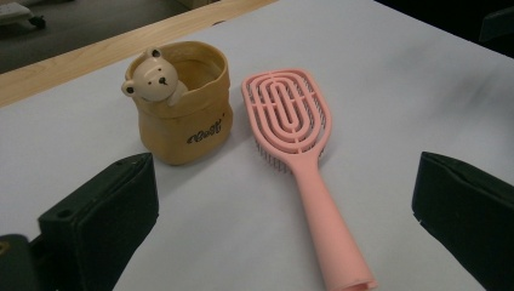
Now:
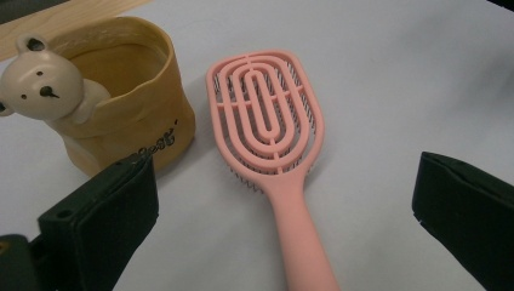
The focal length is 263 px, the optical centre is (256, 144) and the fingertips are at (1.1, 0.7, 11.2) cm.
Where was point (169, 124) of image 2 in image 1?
[219, 115]
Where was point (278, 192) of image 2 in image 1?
[299, 167]
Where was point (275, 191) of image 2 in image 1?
[297, 166]
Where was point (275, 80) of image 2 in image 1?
[293, 89]
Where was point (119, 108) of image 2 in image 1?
[194, 98]
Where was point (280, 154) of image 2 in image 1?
[299, 140]
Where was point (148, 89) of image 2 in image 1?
[213, 86]
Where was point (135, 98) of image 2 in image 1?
[204, 92]
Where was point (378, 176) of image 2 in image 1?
[376, 162]
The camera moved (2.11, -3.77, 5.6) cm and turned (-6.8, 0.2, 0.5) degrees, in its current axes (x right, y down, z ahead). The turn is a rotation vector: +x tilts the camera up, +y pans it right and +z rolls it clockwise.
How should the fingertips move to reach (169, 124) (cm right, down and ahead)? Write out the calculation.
In image 1: (219, 115)
Lens distortion: small
With the camera's turn undone = (219, 115) rotated by (6.8, -0.2, -0.5) degrees = (217, 83)
Disparity in x = 217 - 169 = 48 px
Pixels from centre = 217 - 256 = -39 px
Depth = (focal length * move right - pixels from centre * move ahead) / disparity = (263 * 2.11 - (-39) * 5.6) / 48 = (554.93 - (-218.4)) / 48 = 773.33 / 48 = 16.1 cm
Right of the camera = (x - centre x) * depth / focal length = (169 - 256) * 16.1 / 263 = -5.3 cm
Down from the camera = (y - centre y) * depth / focal length = (124 - 144) * 16.1 / 263 = -1.2 cm
Offset = (right, down, depth) - fingertips = (-5.3, -1.2, 16.1) - (1.1, 0.7, 11.2) = (-6.4, -1.9, 4.9) cm
Between the fingers? no
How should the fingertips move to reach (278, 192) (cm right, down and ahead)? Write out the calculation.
In image 1: (299, 167)
Lens distortion: small
With the camera's turn undone = (299, 167) rotated by (6.8, -0.2, -0.5) degrees = (298, 135)
Disparity in y = 135 - 192 = -57 px
Pixels from centre = 135 - 144 = -9 px
Depth = (focal length * move down - pixels from centre * move ahead) / disparity = (263 * (-3.77) - (-9) * 5.6) / (-57) = (-991.51 - (-50.4)) / (-57) = -941.11 / (-57) = 16.5 cm
Right of the camera = (x - centre x) * depth / focal length = (278 - 256) * 16.5 / 263 = 1.4 cm
Down from the camera = (y - centre y) * depth / focal length = (192 - 144) * 16.5 / 263 = 3.0 cm
Offset = (right, down, depth) - fingertips = (1.4, 3.0, 16.5) - (1.1, 0.7, 11.2) = (0.3, 2.3, 5.3) cm
Between the fingers? no
